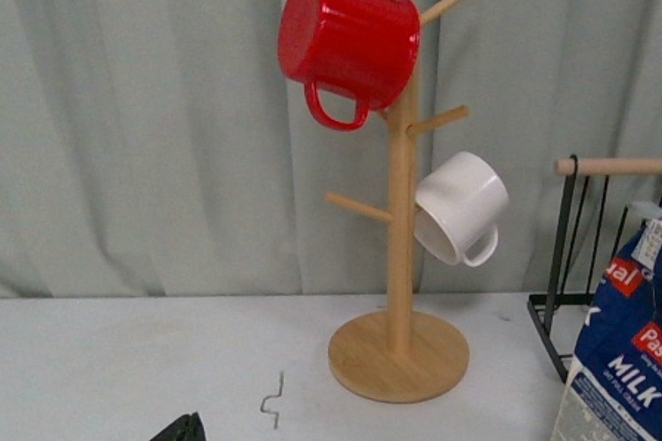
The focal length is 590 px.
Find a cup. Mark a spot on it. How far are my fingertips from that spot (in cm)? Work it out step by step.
Where the fingertips would meet: pixel (433, 421), depth ≈ 10.2 cm
Cup: pixel (461, 199), depth ≈ 45.8 cm
Forward = object depth − fingertip depth = 45.8 − 10.2 = 35.6 cm
Right of the fingertips ≈ 5.3 cm
Down from the fingertips ≈ -9.7 cm
Distance = √(forward² + right² + down²) = √(35.6² + 5.3² + (-9.7)²) = 37.3 cm
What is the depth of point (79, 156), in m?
0.518
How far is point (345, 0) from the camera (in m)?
0.336
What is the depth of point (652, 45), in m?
0.475
